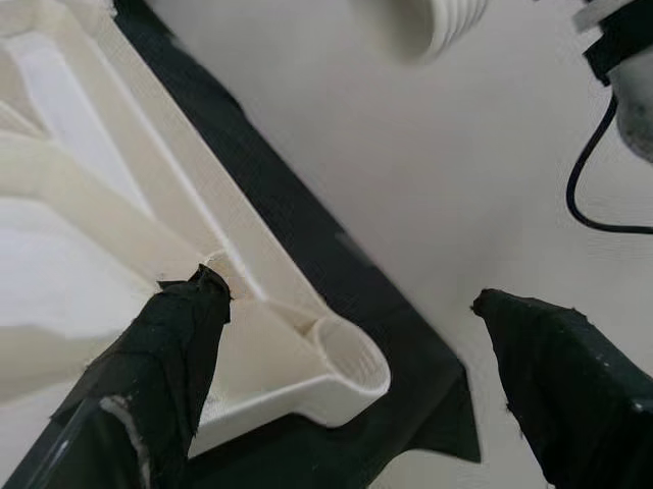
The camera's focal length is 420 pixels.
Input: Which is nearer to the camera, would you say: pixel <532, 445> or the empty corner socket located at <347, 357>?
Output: Pixel <532, 445>.
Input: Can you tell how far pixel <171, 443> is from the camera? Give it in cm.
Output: 7.1 cm.
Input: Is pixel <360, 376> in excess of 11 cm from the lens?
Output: Yes.
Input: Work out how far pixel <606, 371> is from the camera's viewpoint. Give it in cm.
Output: 6.5 cm.
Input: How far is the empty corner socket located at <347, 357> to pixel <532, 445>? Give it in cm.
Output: 18.6 cm.
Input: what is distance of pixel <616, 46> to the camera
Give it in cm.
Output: 21.3 cm.
